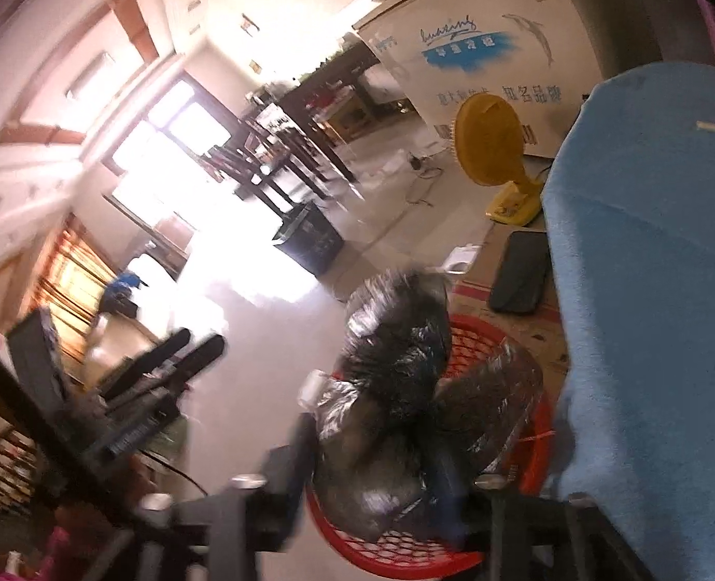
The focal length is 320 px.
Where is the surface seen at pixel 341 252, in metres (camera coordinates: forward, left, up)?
(1.675, 0.081, 0.198)

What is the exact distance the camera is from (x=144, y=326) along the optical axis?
271.0 cm

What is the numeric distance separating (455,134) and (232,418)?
159.7 centimetres

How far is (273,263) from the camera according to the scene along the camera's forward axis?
7.196 feet

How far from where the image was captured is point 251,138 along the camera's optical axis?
3877 mm

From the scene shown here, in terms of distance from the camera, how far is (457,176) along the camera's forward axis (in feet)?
4.769

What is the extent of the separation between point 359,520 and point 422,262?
119.4 cm

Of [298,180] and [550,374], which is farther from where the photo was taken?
[298,180]

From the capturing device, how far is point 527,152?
1.131m

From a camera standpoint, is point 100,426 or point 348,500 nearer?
point 348,500

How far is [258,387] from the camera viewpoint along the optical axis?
1.459 metres

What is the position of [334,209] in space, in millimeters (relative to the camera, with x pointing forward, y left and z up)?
(2093, 156, 543)

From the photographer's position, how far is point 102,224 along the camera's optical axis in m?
3.743

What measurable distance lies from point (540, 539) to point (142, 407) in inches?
7.37

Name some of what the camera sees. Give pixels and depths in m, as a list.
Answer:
- black crumpled bag (391, 380): 0.104 m

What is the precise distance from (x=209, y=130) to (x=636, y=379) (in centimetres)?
555.7

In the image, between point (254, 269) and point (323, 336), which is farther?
point (254, 269)

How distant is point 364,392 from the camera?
10.1 centimetres
